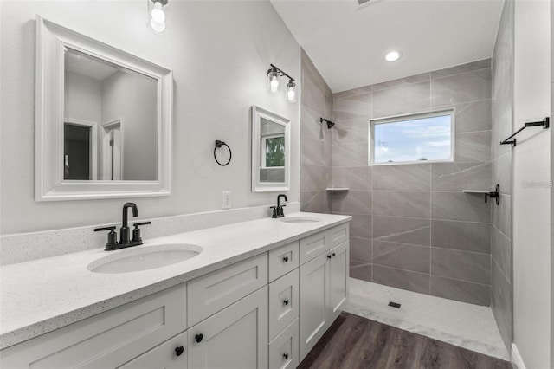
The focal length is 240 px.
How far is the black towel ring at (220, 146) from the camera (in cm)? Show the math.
Endpoints: (222, 140), (222, 166)
Physical size ~ 17.0 cm
Size in the image = 166 - 140 = 26 px
Distance = focal length * physical size / size in the image = 240 * 17.0 / 26 = 156.9 cm
